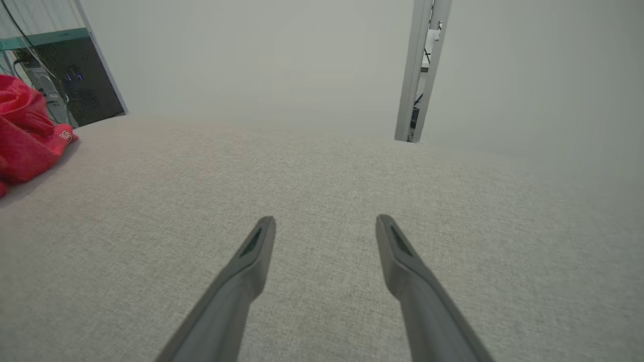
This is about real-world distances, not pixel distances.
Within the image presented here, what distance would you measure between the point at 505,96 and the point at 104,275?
0.68 metres

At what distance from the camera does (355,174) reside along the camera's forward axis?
275 mm

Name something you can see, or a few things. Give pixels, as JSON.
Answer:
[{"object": "garment", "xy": [25, 136]}]

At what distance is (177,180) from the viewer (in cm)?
27.7

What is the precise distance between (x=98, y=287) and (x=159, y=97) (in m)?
0.84

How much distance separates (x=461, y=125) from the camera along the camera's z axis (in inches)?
22.50

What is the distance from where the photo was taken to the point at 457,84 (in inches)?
20.81

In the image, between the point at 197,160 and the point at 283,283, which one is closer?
the point at 283,283

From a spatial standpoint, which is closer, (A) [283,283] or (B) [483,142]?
(A) [283,283]

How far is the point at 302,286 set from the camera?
6.55 inches

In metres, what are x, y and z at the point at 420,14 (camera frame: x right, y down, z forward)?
(0.200, -0.326, 0.479)

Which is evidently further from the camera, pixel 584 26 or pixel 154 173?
pixel 584 26

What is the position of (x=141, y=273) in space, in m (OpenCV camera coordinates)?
(-0.129, 0.068, 0.178)

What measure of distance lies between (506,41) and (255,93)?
23.11 inches

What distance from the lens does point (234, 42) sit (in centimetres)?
63.3

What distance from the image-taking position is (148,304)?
0.16 meters

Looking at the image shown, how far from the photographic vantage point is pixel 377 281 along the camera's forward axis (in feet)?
0.55

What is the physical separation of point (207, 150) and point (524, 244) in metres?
0.36
